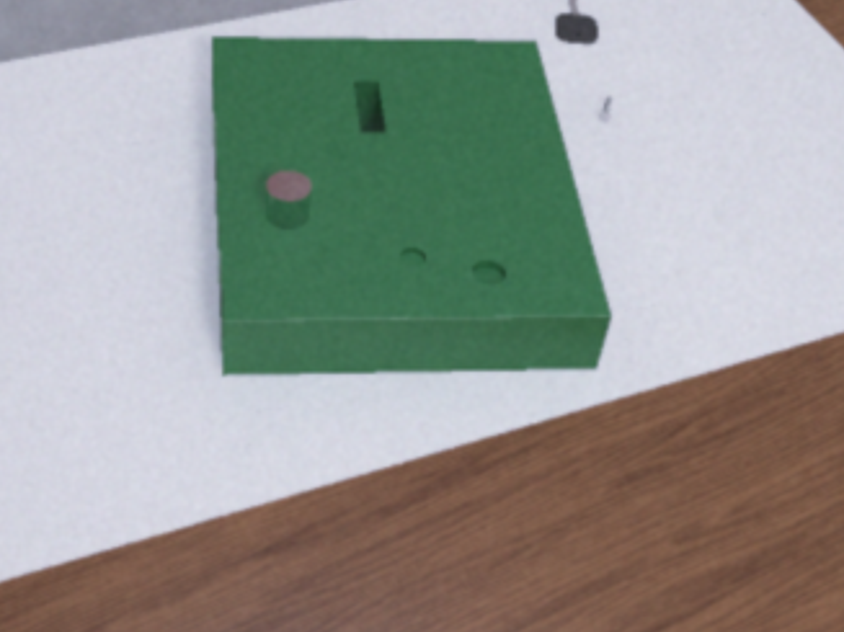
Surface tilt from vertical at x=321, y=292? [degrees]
90
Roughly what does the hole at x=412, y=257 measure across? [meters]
0.013
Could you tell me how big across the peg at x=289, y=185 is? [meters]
0.022
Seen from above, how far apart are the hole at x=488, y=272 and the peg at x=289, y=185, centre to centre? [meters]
0.104
